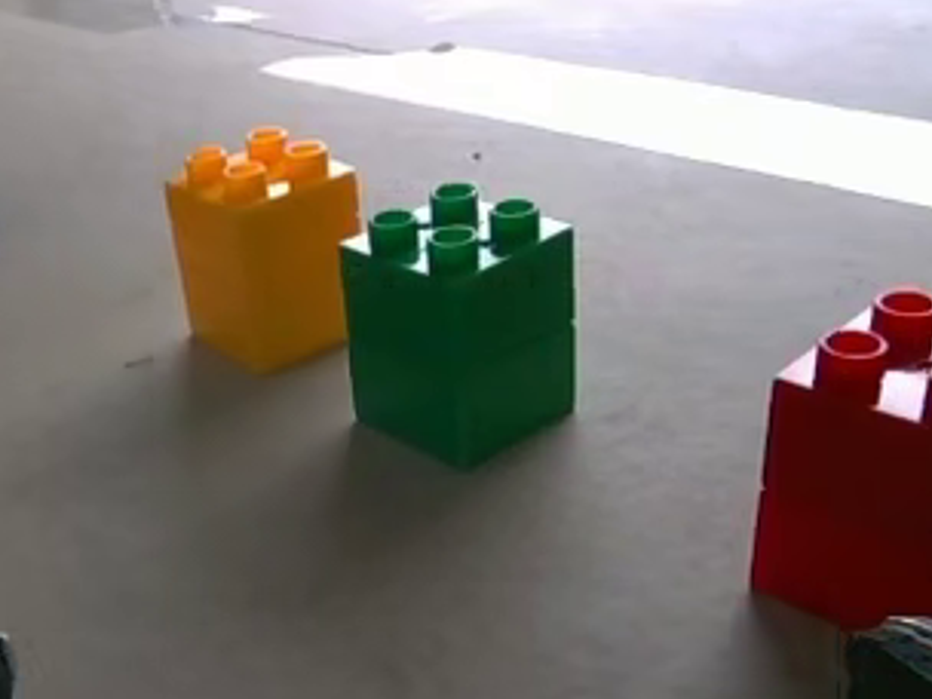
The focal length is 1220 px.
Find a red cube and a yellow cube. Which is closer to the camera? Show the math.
Red cube: pixel (912, 458), depth ≈ 16.8 cm
Yellow cube: pixel (265, 249), depth ≈ 26.4 cm
Comparison: 16.8 < 26.4
Answer: red cube
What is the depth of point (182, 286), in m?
0.32
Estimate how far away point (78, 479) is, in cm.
24.7
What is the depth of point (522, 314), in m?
0.23
